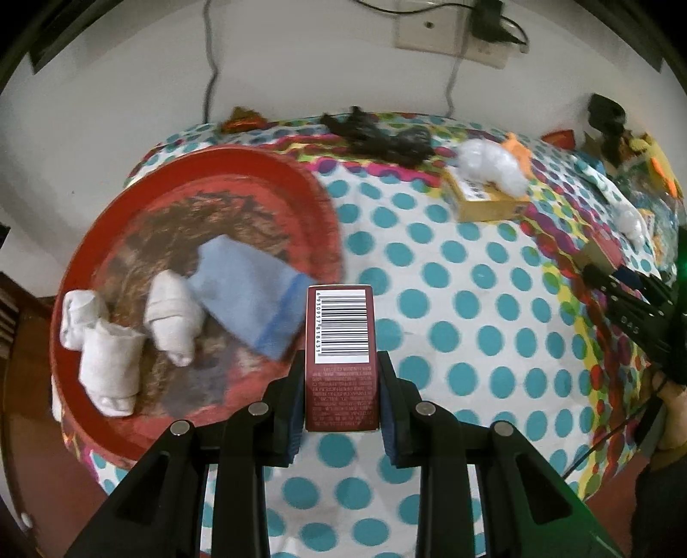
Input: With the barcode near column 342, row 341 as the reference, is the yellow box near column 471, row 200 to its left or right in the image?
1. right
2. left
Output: 1
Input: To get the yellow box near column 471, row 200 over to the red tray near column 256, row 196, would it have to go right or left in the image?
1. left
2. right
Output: 1
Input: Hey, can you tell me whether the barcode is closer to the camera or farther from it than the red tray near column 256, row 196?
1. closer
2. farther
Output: 1
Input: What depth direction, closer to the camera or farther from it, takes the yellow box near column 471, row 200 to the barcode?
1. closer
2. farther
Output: 1
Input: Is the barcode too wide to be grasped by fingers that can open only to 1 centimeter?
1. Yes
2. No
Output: 1
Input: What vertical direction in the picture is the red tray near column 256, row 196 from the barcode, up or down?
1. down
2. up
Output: 2
